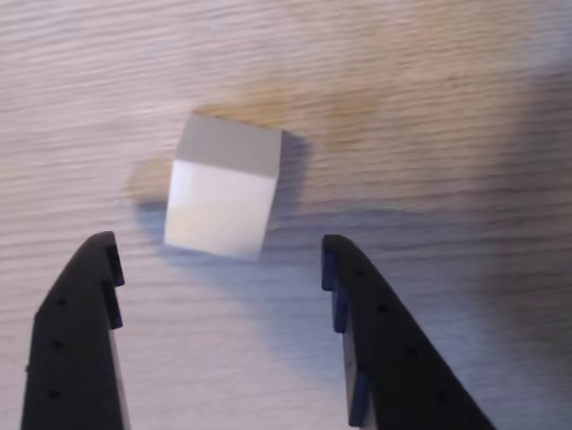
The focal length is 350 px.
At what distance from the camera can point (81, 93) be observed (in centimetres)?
12.2

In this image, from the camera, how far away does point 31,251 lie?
5.63 inches

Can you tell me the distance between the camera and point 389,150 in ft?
0.410

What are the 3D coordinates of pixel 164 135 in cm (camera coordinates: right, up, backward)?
(-4.4, 2.9, -12.6)

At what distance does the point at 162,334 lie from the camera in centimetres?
15.2

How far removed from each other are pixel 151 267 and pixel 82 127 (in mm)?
60

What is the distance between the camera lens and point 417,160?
0.412 feet

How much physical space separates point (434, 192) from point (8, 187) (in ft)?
0.538

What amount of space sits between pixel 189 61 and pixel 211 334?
0.109 meters

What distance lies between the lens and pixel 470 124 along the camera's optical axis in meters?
0.121

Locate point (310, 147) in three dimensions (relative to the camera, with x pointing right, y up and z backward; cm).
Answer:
(0.9, 2.4, -12.6)

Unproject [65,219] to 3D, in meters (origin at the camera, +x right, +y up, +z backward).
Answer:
(-0.089, -0.002, -0.138)

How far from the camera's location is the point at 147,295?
0.147 metres

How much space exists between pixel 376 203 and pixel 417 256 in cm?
2.7

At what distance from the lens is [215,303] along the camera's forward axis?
146 millimetres

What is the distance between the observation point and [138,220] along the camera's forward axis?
0.448 feet

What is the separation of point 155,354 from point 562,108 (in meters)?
0.183

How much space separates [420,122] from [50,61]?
0.130 m
